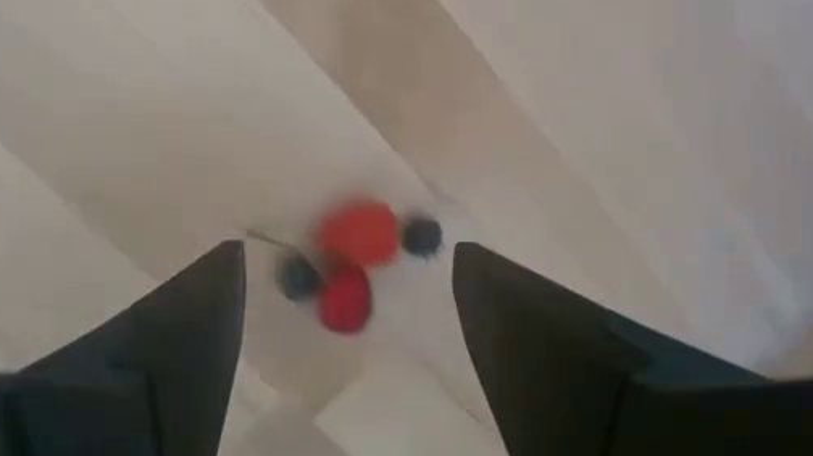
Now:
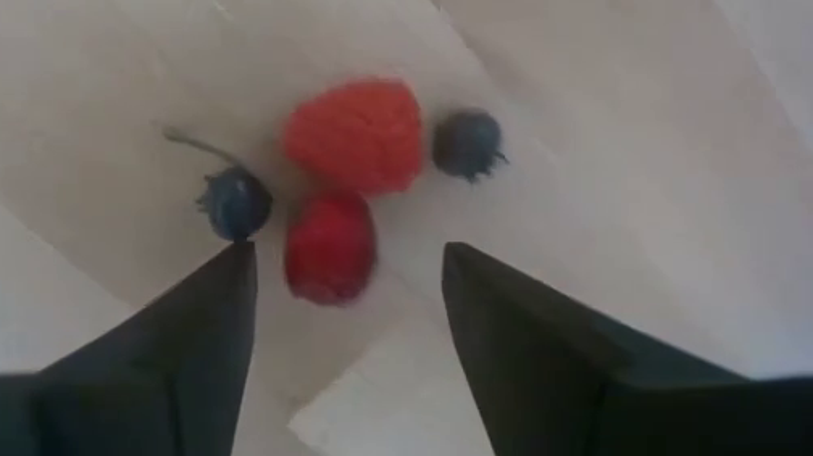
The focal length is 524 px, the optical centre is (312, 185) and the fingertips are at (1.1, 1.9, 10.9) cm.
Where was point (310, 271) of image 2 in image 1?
[334, 317]
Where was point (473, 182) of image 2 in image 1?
[427, 262]
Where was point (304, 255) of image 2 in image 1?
[331, 307]
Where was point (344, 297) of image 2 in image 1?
[357, 329]
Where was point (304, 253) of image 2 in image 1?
[331, 306]
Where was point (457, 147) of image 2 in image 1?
[418, 241]
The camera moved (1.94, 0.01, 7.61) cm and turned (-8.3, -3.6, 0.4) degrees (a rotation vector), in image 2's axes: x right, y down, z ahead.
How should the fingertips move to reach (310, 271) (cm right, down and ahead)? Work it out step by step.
In image 1: (334, 317)
Lens distortion: small
With the camera's turn undone = (334, 317) rotated by (8.3, 3.6, -0.4) degrees = (367, 239)
Disparity in x = 367 − 310 = 57 px
Pixels from centre = 367 − 312 = 55 px
Depth = (focal length × move right − pixels from centre × move ahead) / disparity = (524 × 1.94 − 55 × 7.61) / 57 = (1016.56 − 418.55) / 57 = 598.01 / 57 = 10.5 cm
Right of the camera = (x − centre x) × depth / focal length = (310 − 312) × 10.5 / 524 = 0.0 cm
Down from the camera = (y − centre y) × depth / focal length = (271 − 185) × 10.5 / 524 = 1.7 cm
From the fingertips = (right, down, depth) − fingertips = (0.0, 1.7, 10.5) − (1.1, 1.9, 10.9) = (-1.1, -0.2, -0.4) cm
Between the fingers? yes
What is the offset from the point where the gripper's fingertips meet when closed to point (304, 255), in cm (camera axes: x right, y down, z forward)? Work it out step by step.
In image 1: (331, 307)
Lens distortion: small
With the camera's turn undone = (331, 307) rotated by (8.3, 3.6, -0.4) degrees = (364, 229)
Disparity in x = 364 − 304 = 60 px
Pixels from centre = 364 − 312 = 52 px
Depth = (focal length × move right − pixels from centre × move ahead) / disparity = (524 × 1.94 − 52 × 7.61) / 60 = (1016.56 − 395.72) / 60 = 620.84 / 60 = 10.3 cm
Right of the camera = (x − centre x) × depth / focal length = (304 − 312) × 10.3 / 524 = -0.2 cm
Down from the camera = (y − centre y) × depth / focal length = (255 − 185) × 10.3 / 524 = 1.4 cm
From the fingertips = (right, down, depth) − fingertips = (-0.2, 1.4, 10.3) − (1.1, 1.9, 10.9) = (-1.3, -0.5, -0.6) cm
Between the fingers? yes
